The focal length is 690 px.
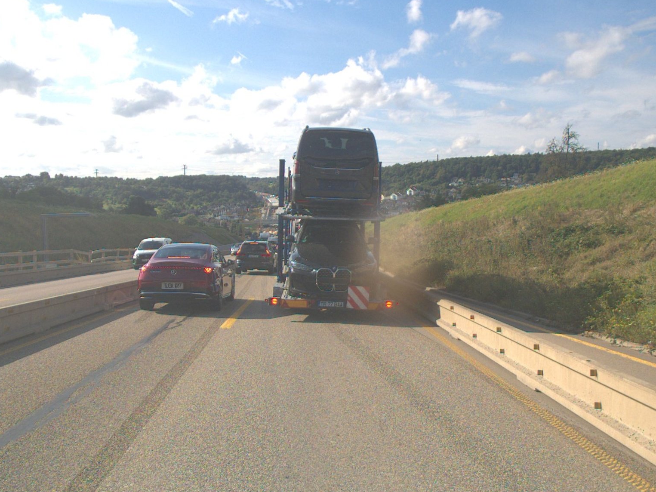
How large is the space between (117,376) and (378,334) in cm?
516

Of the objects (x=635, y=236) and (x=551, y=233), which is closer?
(x=635, y=236)

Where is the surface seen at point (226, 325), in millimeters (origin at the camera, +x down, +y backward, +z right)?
(1418, -12894, -1888)

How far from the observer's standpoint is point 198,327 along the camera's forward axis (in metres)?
12.7

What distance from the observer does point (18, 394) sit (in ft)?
22.3

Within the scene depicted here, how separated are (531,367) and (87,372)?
5.10 m

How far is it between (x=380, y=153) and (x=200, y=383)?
25.2ft

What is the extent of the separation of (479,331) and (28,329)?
7033 mm

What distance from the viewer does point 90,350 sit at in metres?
9.70

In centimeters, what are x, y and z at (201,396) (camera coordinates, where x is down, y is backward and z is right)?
(141, -681, -125)

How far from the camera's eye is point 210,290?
14588 millimetres

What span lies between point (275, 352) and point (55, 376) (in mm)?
3115

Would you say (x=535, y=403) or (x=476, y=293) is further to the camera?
(x=476, y=293)

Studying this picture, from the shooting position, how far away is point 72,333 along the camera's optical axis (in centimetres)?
1150

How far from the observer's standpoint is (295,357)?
31.0ft

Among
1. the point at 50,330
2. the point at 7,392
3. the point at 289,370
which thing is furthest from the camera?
the point at 50,330

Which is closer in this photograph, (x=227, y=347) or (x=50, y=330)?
(x=227, y=347)

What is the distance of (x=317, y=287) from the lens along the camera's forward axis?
13.7 metres

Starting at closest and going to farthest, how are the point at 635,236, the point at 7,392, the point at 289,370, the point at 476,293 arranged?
the point at 7,392, the point at 289,370, the point at 476,293, the point at 635,236

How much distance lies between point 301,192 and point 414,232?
212 feet

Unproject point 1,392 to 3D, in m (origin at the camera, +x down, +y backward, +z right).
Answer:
(1.40, -6.92, -3.28)

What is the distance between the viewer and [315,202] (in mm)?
14240

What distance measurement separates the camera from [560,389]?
22.8ft
